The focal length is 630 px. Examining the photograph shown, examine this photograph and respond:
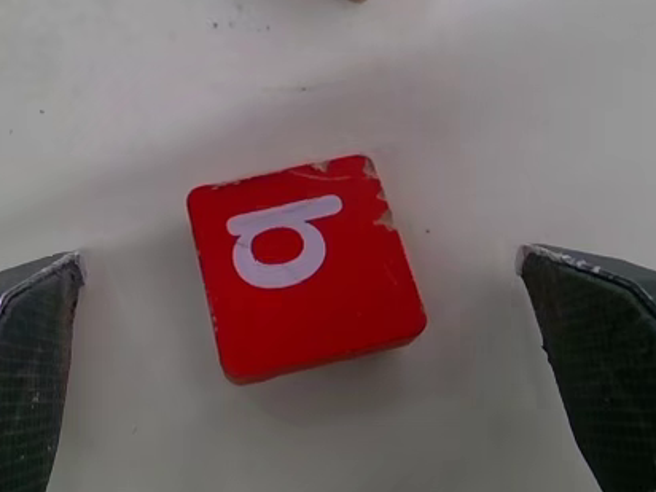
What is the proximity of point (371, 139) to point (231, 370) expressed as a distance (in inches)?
2.04

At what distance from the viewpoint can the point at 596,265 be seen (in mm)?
88

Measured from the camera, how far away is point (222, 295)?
9.3 cm

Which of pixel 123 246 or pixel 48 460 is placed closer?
pixel 48 460

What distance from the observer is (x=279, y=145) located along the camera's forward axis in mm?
116

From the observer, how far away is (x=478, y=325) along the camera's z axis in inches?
4.22

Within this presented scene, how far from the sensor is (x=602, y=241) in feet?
0.38

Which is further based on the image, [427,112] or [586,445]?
[427,112]

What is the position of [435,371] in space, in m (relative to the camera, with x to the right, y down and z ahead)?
(0.017, 0.020, 0.104)

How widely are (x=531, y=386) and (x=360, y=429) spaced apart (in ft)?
0.09

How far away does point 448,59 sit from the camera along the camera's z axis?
4.91 inches

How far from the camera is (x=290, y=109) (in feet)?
0.39

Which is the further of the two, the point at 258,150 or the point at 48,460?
the point at 258,150

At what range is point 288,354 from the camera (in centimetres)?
9.1

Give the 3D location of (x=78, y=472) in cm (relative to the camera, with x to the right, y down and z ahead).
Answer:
(-3.8, 3.5, 9.3)

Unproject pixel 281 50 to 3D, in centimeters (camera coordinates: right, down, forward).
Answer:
(-0.9, -3.8, 12.1)

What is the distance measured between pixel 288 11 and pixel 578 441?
91mm

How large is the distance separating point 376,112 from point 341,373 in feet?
0.16

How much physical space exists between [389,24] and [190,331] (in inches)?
2.81

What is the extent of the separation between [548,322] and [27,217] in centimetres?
8.7

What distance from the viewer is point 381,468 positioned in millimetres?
98
